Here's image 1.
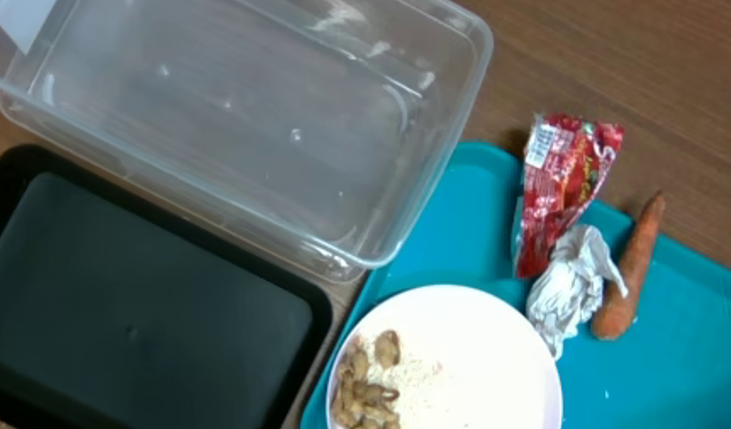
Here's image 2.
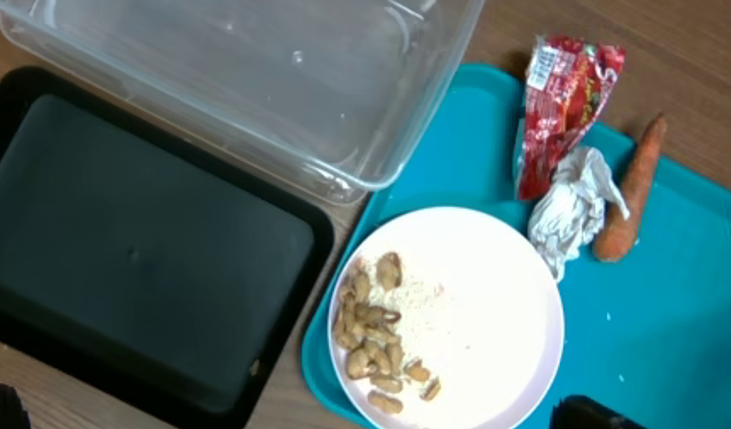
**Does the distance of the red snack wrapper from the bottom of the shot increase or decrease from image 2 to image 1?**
decrease

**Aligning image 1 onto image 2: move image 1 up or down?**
up

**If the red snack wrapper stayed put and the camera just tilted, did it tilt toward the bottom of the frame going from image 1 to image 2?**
yes

